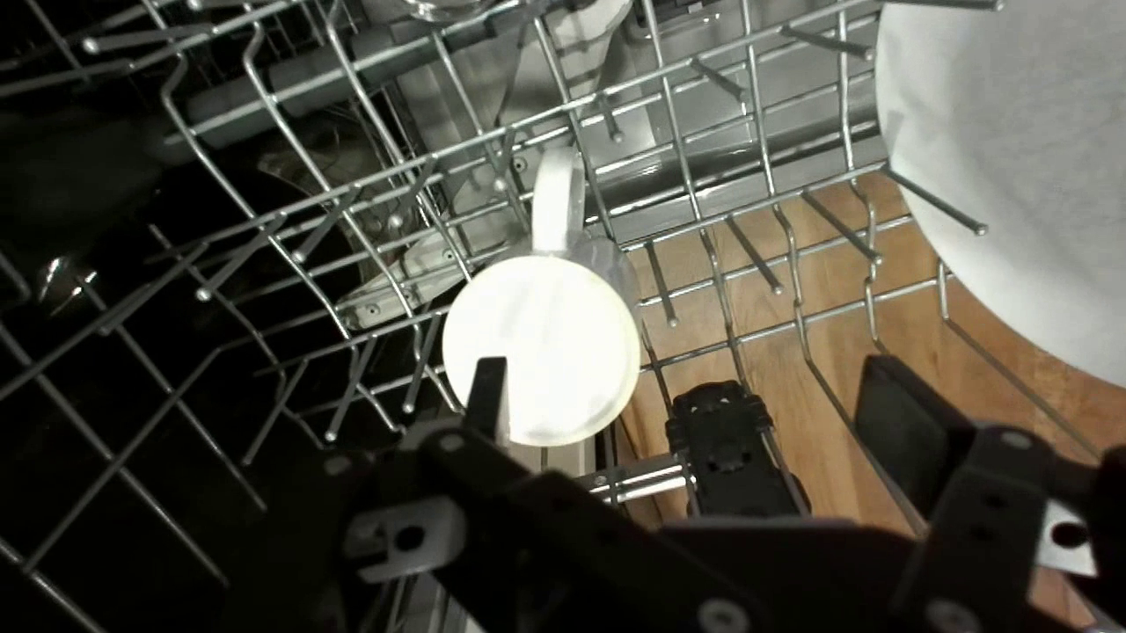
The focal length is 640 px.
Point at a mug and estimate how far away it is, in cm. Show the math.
Location: (563, 348)
Edges: (492, 264), (641, 355)
Apparent size = sqrt((641 - 492)^2 + (355 - 264)^2) = 175 px
Real size: about 6.9 cm
Distance = focal length * real size / apparent size = 640 * 6.9 / 175 = 25.2 cm
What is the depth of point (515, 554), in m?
0.092
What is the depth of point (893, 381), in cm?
14.4
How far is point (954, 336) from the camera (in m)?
1.075
